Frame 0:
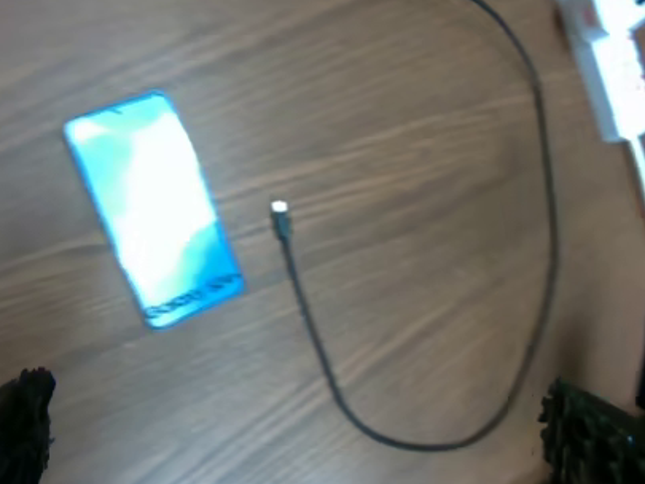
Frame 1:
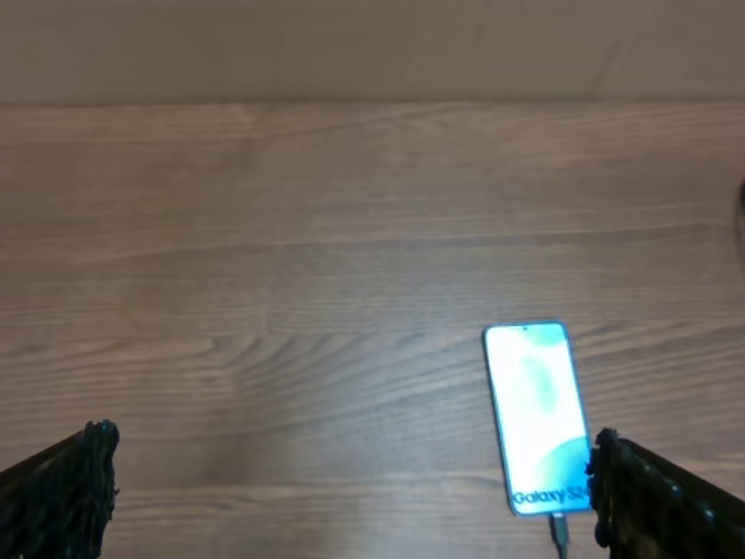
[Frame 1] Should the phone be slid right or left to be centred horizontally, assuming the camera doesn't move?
Left
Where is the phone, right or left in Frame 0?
Left
